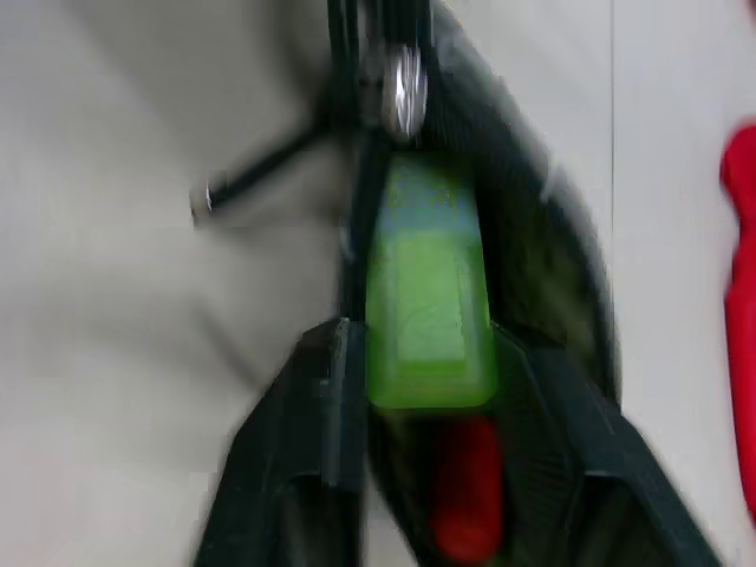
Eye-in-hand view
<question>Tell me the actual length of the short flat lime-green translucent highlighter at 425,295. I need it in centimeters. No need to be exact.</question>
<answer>Approximately 5 centimeters.</answer>
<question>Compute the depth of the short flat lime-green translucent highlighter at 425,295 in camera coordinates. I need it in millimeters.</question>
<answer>Estimated at 91 millimeters.</answer>
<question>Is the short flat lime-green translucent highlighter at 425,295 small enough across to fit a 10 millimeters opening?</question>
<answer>no</answer>
